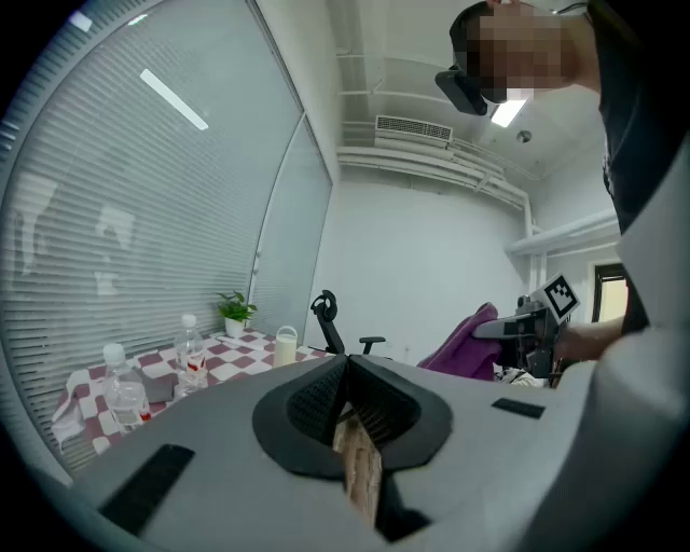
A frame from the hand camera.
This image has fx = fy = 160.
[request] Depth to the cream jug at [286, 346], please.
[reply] ~0.407 metres
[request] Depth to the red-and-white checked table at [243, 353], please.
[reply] ~0.566 metres
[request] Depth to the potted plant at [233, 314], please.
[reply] ~0.666 metres
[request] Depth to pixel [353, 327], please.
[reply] ~2.009 metres
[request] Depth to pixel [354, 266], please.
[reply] ~2.090 metres
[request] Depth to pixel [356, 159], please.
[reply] ~2.027 metres
